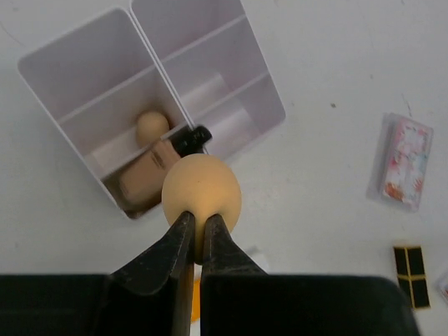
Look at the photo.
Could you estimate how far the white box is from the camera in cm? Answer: ~29.2 cm
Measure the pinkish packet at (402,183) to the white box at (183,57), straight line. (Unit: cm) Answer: ~30.9 cm
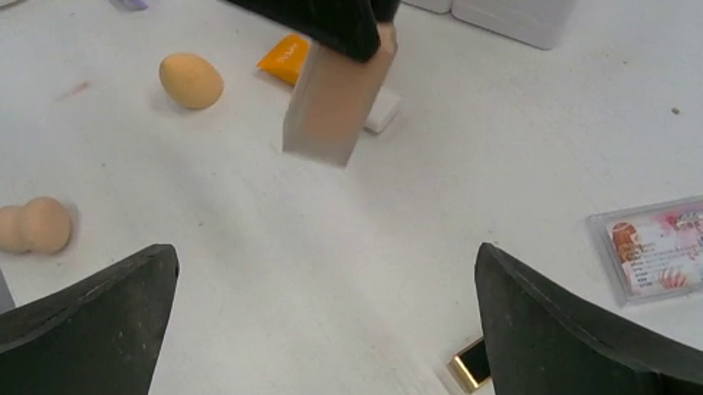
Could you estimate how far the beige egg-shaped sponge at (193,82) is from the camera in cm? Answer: ~42.4 cm
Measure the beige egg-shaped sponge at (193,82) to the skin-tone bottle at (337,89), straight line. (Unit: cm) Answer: ~22.6 cm
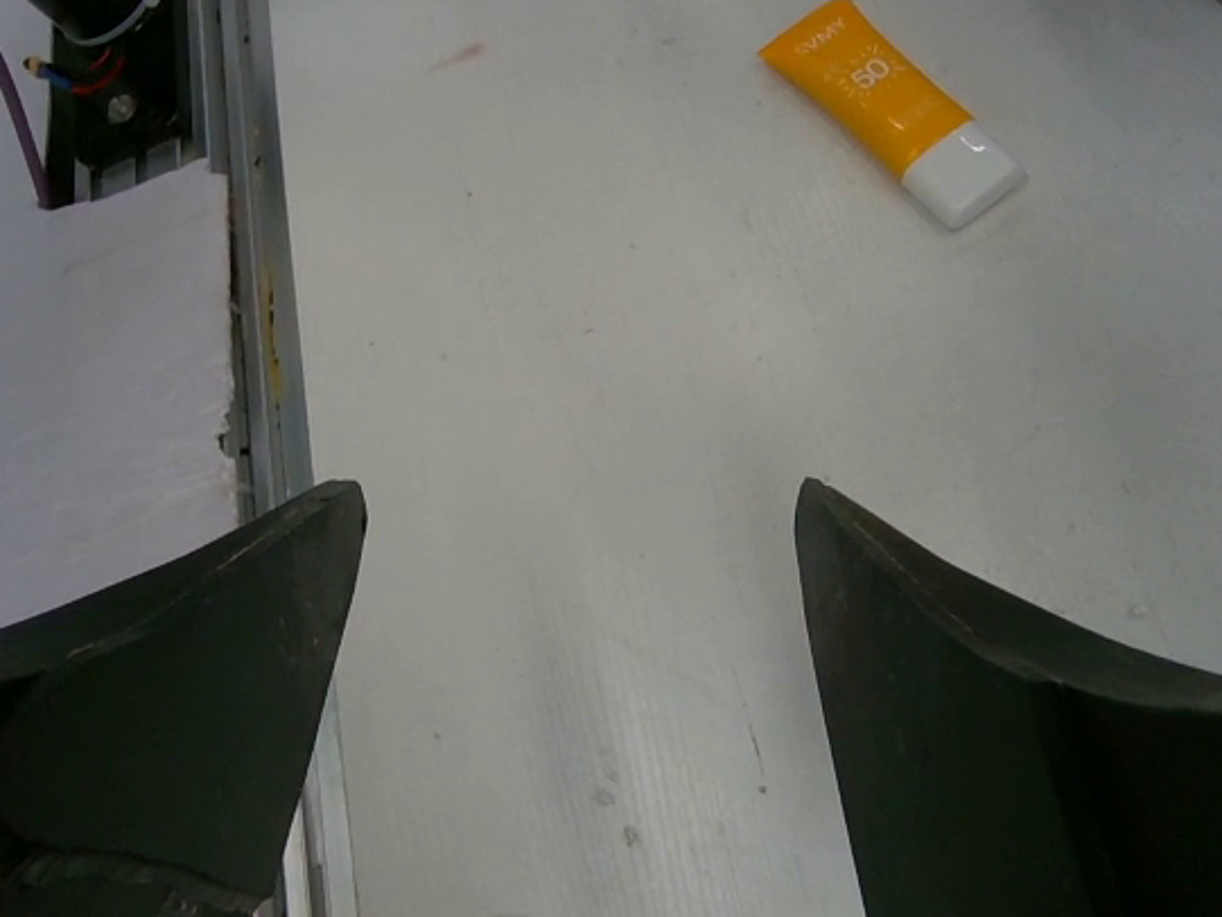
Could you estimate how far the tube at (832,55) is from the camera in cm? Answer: ~35.5 cm
